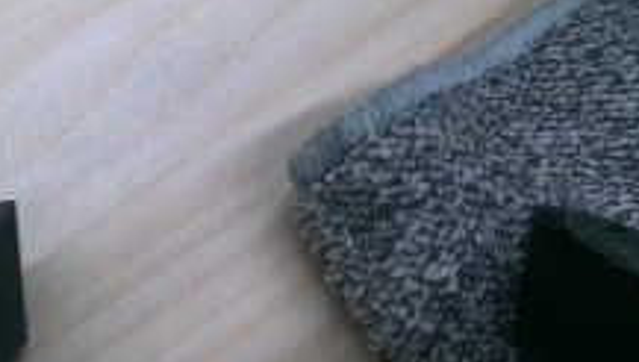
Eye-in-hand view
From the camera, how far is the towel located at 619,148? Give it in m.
Depth: 0.114 meters.
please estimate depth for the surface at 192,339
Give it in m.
0.105 meters.
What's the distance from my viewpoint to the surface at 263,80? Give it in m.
Looks like 0.127 meters.
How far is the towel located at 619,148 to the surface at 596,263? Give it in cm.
They're about 4.0 centimeters apart.
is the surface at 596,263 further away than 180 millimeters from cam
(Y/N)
N
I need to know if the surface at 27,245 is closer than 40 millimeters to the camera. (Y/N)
N
